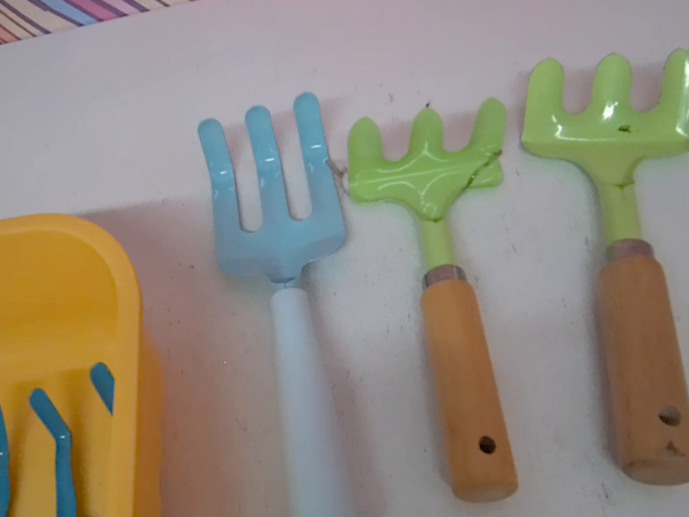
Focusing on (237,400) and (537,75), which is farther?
(537,75)

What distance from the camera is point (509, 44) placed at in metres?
0.361

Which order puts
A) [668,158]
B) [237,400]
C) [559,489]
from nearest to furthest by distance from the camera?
[559,489] < [237,400] < [668,158]

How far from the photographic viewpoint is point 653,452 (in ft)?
0.646

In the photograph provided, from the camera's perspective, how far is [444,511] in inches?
8.16

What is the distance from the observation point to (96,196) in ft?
1.036

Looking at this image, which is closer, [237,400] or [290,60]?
[237,400]

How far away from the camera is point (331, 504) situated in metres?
0.191

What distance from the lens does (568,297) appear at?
256 mm

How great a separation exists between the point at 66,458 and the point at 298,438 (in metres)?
0.102

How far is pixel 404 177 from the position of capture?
28.7 centimetres

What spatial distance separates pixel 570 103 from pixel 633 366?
0.161 m

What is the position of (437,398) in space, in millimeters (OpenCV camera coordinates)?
(35, 52, 221)

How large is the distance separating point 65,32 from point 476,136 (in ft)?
1.035

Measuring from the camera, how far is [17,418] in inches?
9.28

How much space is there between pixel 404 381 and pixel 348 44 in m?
0.225

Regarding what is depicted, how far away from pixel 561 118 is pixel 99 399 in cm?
25.7

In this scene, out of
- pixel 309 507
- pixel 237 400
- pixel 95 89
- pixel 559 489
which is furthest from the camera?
pixel 95 89

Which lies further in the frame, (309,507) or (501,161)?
(501,161)

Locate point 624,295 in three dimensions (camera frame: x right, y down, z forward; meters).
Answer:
(0.107, 0.015, 0.232)

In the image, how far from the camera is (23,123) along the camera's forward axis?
14.06 inches

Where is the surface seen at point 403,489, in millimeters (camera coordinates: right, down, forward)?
(21, 83, 212)

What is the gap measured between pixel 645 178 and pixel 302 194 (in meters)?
0.166
